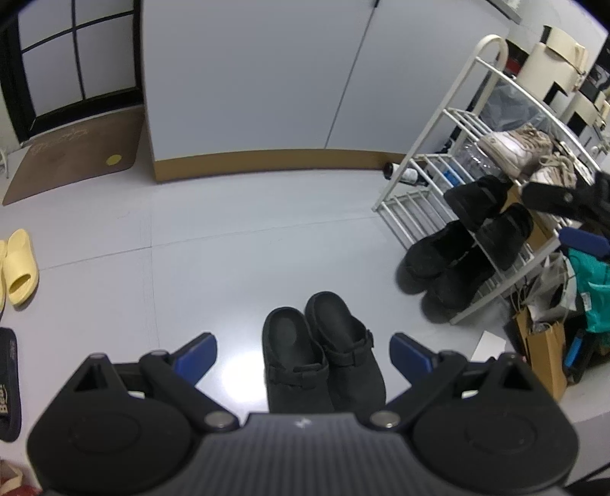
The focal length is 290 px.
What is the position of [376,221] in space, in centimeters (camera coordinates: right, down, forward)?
(21.9, -14.1, 81.1)

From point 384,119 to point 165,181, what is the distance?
669mm

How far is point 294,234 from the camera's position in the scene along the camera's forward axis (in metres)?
0.715

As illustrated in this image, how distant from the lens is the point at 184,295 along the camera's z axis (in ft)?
1.867

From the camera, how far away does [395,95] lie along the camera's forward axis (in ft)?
2.171

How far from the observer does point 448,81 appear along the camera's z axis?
0.634m

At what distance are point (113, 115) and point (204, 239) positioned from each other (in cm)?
79.7

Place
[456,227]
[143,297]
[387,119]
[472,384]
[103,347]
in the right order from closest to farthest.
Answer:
[472,384], [103,347], [143,297], [456,227], [387,119]

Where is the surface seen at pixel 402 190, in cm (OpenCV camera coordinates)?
(34.7, -27.2, 91.4)

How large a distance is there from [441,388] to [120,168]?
950mm

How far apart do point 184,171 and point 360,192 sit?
0.537 m

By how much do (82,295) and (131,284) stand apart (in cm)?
13.5

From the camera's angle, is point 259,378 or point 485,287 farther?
point 485,287

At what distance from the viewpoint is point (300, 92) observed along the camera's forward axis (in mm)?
595

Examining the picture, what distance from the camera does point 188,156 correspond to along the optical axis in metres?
0.660

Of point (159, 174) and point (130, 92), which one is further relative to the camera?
point (130, 92)

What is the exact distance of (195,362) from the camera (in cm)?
11.5

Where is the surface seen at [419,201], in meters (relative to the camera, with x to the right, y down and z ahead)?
(0.405, -0.235, 0.904)

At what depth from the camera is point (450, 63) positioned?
57.4cm

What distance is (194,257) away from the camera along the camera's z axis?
0.619 meters

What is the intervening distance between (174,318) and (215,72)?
1.766 ft

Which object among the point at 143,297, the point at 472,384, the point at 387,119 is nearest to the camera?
the point at 472,384
